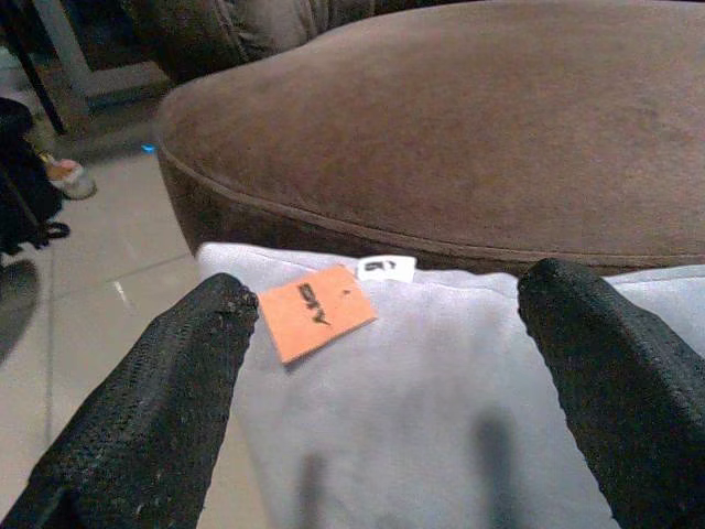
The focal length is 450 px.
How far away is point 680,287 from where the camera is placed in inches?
7.57

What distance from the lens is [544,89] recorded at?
294 mm

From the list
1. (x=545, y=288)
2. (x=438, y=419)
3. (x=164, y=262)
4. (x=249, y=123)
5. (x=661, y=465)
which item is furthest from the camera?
(x=164, y=262)

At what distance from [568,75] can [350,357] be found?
0.243 m

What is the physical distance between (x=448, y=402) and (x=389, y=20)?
483mm

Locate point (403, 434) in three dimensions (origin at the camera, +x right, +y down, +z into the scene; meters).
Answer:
(0.022, 0.075, 0.198)

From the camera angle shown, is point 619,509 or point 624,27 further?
point 624,27

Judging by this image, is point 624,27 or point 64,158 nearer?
point 624,27

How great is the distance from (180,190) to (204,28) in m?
0.162

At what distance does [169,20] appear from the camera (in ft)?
1.333

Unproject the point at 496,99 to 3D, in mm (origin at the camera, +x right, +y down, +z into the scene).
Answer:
(93, -108, 293)

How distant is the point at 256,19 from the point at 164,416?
462 millimetres

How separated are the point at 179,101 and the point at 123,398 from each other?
41.1 centimetres

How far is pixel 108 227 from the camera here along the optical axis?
0.961 m

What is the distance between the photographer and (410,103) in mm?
307

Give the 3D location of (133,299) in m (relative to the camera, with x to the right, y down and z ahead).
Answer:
(-0.393, 0.061, 0.799)

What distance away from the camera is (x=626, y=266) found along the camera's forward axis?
247mm

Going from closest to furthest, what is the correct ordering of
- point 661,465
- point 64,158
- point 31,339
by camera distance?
point 661,465 < point 31,339 < point 64,158

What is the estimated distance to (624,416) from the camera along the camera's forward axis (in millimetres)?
70

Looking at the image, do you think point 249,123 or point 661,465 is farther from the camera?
point 249,123

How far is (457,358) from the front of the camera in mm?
201

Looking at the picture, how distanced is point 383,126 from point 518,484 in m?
0.219

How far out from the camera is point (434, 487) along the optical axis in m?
0.193
